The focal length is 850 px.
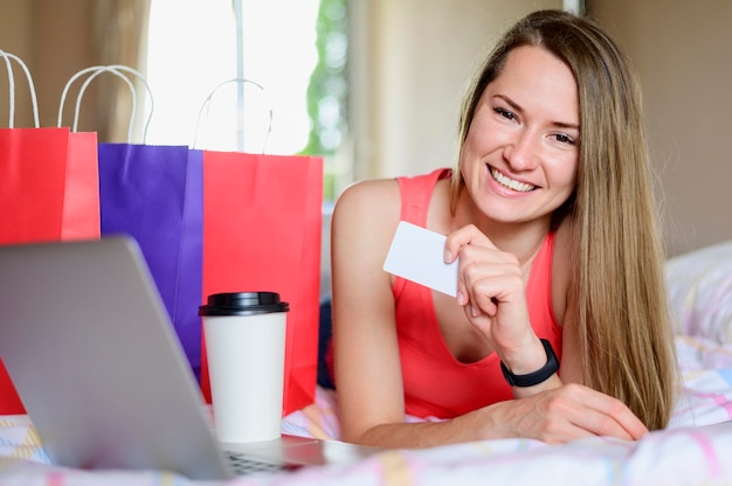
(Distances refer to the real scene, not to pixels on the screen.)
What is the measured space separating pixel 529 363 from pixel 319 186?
50 centimetres

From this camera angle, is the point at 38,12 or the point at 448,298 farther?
the point at 38,12

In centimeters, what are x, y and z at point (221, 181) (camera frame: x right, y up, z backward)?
(-22, 9, -130)

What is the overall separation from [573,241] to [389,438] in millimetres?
406

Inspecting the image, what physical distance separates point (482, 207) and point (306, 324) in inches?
14.4

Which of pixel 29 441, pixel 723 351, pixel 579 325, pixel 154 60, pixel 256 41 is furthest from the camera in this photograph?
pixel 256 41

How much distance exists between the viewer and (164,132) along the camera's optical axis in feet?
10.1

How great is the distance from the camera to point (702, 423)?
3.76 ft

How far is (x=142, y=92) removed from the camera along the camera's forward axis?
9.03 feet

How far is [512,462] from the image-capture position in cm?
59

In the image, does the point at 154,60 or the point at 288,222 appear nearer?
the point at 288,222

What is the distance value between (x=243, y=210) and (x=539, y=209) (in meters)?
0.45

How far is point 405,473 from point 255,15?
3.27 metres

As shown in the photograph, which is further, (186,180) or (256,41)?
(256,41)

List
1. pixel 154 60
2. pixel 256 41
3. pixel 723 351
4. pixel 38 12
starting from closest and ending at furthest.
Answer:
pixel 723 351 < pixel 38 12 < pixel 154 60 < pixel 256 41

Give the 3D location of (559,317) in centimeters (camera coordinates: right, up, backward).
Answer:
(30, -12, -133)

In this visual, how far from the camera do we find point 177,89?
310 cm

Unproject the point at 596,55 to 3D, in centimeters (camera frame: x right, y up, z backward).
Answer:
(32, 26, -118)

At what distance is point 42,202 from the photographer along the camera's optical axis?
1117 mm

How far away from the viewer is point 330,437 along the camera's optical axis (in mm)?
1279

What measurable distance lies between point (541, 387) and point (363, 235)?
0.37 m

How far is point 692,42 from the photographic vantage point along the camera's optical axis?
2.07 m

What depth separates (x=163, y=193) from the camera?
124cm
